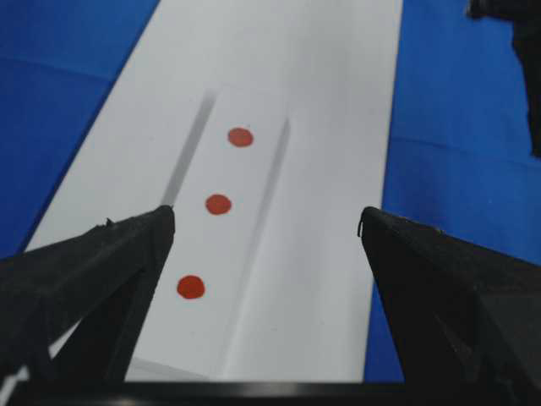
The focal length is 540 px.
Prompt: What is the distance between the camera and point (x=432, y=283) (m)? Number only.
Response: 0.109

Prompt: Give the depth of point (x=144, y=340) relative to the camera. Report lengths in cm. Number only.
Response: 30.1

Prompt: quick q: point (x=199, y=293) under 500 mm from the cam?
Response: Yes.

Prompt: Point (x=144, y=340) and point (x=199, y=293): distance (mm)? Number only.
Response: 42

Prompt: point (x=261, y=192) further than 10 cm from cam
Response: Yes.

